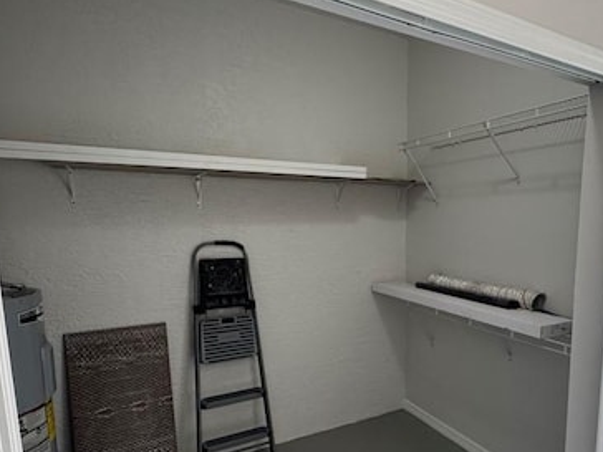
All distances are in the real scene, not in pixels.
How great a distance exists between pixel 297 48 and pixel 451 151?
3.87ft

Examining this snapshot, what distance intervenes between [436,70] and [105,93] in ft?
6.53

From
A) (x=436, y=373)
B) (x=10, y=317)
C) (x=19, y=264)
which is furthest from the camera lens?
(x=436, y=373)

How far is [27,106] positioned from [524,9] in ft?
7.61

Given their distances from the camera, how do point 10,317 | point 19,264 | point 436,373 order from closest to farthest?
point 10,317 → point 19,264 → point 436,373

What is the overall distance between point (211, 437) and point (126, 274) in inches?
45.3

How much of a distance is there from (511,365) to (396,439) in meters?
1.02

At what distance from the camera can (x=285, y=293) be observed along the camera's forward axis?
2.95 m

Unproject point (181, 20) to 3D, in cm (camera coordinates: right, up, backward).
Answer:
(-61, 110, -273)

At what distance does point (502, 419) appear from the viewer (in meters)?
2.35

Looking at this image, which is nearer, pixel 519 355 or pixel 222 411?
pixel 519 355

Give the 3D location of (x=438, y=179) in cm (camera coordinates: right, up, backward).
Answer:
(97, 31, -293)

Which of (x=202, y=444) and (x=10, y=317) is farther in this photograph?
(x=202, y=444)

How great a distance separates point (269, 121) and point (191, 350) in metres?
1.50

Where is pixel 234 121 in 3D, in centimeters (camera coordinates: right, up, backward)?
(-36, 60, -283)

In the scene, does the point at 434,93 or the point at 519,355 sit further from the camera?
the point at 434,93

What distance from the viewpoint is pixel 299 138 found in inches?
117

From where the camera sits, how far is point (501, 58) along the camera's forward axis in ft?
3.81

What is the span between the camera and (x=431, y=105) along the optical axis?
9.89ft

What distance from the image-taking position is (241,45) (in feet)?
9.34

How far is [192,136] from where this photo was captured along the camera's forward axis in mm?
2738

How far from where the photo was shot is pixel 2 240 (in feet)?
7.95

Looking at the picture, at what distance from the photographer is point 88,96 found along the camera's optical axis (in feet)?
8.44
